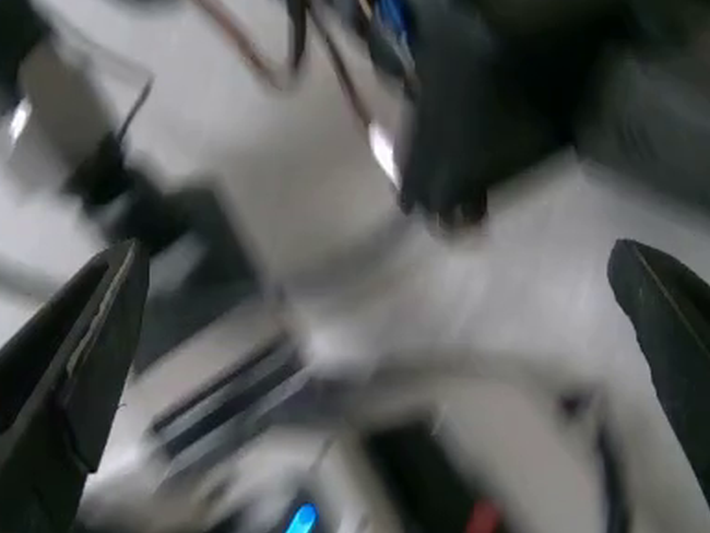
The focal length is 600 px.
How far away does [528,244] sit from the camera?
3.331 feet

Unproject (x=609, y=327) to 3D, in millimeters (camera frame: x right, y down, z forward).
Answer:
(367, 88, 878)

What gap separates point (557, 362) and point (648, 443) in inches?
6.35

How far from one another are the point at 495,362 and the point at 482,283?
148 mm

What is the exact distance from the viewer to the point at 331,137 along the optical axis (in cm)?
80.7

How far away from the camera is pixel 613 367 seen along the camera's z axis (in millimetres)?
841

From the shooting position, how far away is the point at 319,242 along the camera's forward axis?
0.91 metres

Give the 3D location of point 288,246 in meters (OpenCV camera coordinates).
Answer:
(-0.098, -0.030, 0.888)

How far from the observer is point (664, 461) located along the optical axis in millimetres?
743

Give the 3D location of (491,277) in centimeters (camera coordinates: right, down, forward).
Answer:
(22.7, 1.9, 101.2)

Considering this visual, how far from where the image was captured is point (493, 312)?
3.194 feet

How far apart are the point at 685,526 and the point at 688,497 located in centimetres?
3.5

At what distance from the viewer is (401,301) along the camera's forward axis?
1.03m

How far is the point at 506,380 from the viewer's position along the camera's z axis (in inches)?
35.27

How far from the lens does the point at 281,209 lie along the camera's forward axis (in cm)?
84.4
